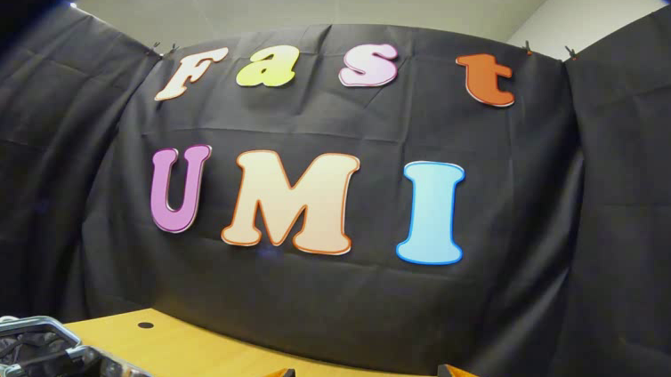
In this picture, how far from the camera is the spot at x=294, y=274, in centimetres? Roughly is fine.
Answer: 72 centimetres
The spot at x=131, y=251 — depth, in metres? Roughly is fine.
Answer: 0.82 metres
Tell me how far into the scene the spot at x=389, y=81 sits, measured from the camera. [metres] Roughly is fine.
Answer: 0.89 metres
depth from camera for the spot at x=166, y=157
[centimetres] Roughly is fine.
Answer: 88 centimetres
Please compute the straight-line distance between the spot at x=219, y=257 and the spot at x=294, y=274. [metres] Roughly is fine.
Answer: 0.24 metres
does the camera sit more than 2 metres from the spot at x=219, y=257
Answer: No
